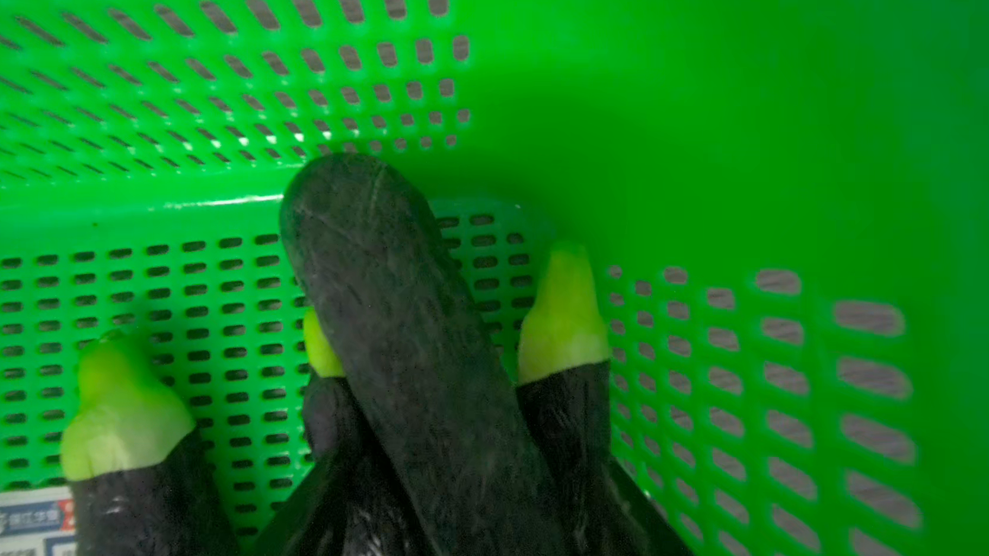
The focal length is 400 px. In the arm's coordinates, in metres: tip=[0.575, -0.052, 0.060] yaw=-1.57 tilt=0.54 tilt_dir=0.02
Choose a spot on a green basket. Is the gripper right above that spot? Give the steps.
Green basket: pixel (516, 0)
Spot straight below the gripper: (477, 412)
Error right in the picture ≈ 0.007 m
Error up in the picture ≈ 0.084 m
Picture right, in the arm's axes = (cos(yaw), sin(yaw)) = (cos(-1.57), sin(-1.57)) = (0.001, -1.000)
Picture up, in the arm's axes = (-sin(yaw), cos(yaw)) = (1.000, 0.001)
Move = error right × picture right + error up × picture up = 0.007 × (0.001, -1.000) + 0.084 × (1.000, 0.001) = (0.084, -0.007) m
Goal = tip + move = (0.575, -0.052) + (0.084, -0.007) = (0.659, -0.059) m
Distance to move = √(0.084² + (-0.007)²) = 0.084 m
Lined up (within 0.02 m)? 0.084 ≥ 0.02, so no
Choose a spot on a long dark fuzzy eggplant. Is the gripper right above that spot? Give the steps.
Long dark fuzzy eggplant: pixel (377, 274)
Spot straight below the gripper: (477, 412)
Error right in the picture ≈ -0.018 m
Error up in the picture ≈ 0.042 m
Picture right, in the arm's axes = (cos(yaw), sin(yaw)) = (cos(-1.57), sin(-1.57)) = (0.001, -1.000)
Picture up, in the arm's axes = (-sin(yaw), cos(yaw)) = (1.000, 0.001)
Move = error right × picture right + error up × picture up = -0.018 × (0.001, -1.000) + 0.042 × (1.000, 0.001) = (0.042, 0.018) m
Goal = tip + move = (0.575, -0.052) + (0.042, 0.018) = (0.617, -0.034) m
Distance to move = √(0.042² + 0.018²) = 0.046 m
Lined up (within 0.02 m)? 0.046 ≥ 0.02, so no
